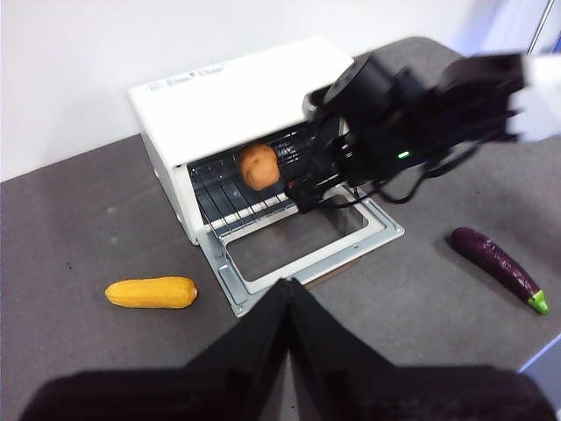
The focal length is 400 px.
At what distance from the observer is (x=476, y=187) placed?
737 mm

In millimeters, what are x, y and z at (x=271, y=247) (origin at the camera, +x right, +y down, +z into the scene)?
(-26, 61, 661)

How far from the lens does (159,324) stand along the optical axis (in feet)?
1.902

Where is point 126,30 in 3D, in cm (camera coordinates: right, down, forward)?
(-29.2, -33.0, 72.9)

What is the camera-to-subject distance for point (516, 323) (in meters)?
0.563

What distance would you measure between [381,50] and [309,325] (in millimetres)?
1111

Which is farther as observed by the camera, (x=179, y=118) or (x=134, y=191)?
(x=134, y=191)

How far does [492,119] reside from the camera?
355mm

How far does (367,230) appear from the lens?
2.081 feet

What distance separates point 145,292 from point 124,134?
0.433m

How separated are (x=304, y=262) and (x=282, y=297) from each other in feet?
1.613

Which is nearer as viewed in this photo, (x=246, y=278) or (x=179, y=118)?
(x=179, y=118)

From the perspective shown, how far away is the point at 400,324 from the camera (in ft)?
1.861

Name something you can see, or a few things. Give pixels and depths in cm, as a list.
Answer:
- wall (105, 44): 72.7 cm
- bluish strip (513, 22): 137.8 cm

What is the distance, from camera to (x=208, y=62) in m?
0.858

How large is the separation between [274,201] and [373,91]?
12.44 inches

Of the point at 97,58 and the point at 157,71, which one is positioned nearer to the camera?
the point at 97,58

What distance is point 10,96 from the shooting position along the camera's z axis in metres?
0.697
